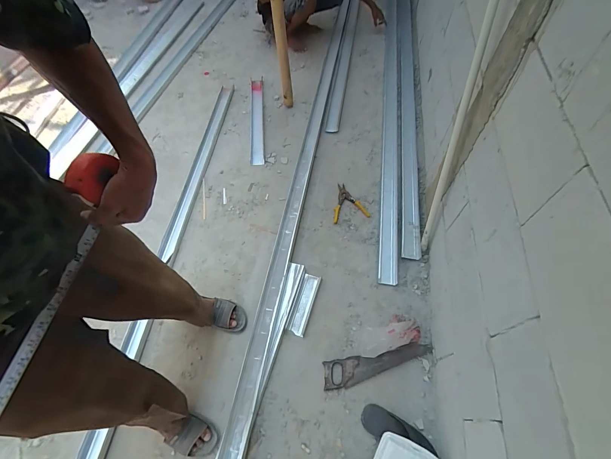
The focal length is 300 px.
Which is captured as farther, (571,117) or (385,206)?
(385,206)

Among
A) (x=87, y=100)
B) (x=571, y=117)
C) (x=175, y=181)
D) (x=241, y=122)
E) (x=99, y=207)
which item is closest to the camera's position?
(x=87, y=100)

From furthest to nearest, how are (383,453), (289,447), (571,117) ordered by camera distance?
(289,447) > (383,453) > (571,117)

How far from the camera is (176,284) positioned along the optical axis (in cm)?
78.5

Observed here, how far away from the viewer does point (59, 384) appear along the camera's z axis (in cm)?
52.4

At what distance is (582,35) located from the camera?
54.7 cm

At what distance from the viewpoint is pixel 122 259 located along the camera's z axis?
0.563 metres

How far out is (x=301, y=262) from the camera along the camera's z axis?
4.308 ft

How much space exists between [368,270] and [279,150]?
86.3 cm

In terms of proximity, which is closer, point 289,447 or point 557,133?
point 557,133

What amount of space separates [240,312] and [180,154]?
1.040 metres

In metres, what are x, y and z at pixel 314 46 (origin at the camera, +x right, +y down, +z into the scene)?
(0.070, -1.376, 2.262)

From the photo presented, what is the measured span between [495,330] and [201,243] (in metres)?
1.177

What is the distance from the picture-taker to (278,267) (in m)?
1.305

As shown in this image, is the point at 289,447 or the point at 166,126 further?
the point at 166,126

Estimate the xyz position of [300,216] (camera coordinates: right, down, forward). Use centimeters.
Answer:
(-2.5, -6.3, 144.8)

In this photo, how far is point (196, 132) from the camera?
6.108ft

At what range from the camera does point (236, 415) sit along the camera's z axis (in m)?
1.004

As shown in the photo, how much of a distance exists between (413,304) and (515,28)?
925 mm

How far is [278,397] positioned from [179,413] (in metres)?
0.326

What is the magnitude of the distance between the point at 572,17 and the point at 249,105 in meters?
1.622

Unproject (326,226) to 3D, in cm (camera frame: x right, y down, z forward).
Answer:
(9.8, -1.3, 142.9)

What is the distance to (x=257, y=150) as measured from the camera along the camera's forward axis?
68.63 inches
